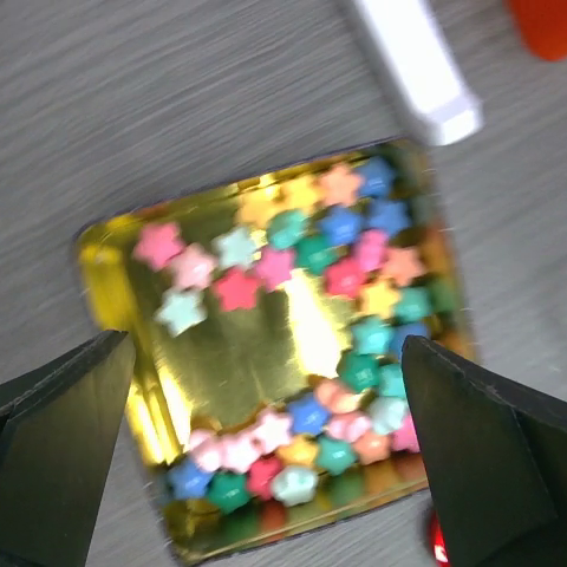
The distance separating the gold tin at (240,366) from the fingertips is 10.9 centimetres.
